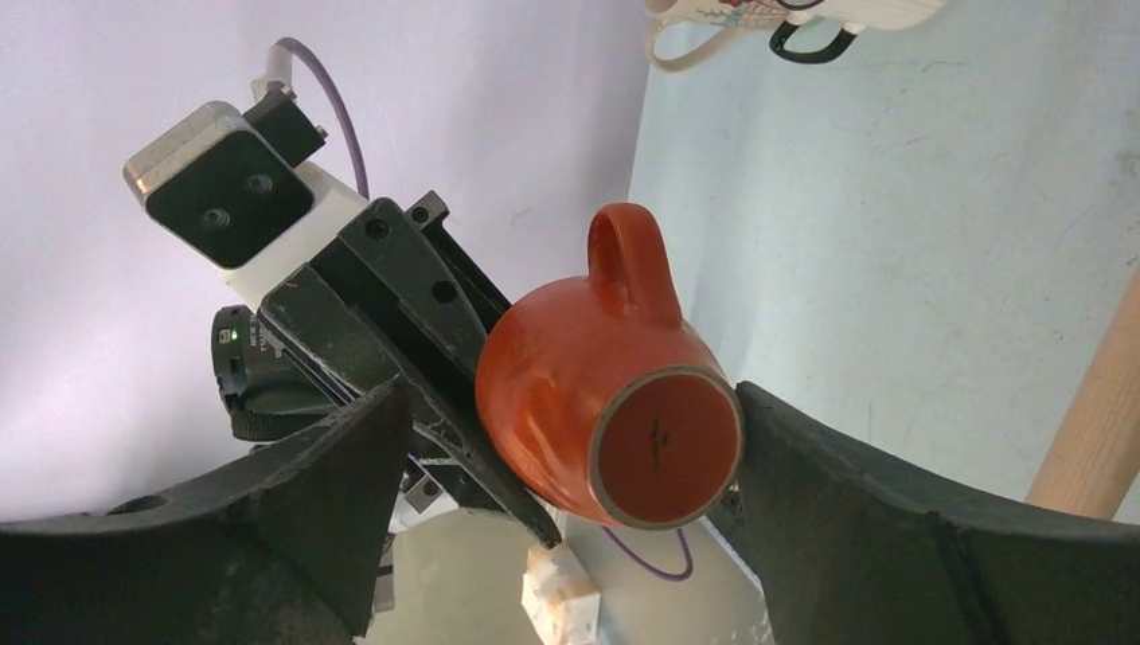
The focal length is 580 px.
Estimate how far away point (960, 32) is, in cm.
36.8
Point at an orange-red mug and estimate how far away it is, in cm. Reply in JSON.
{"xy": [606, 403], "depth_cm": 11.8}
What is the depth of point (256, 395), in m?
0.26
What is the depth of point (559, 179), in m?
0.79
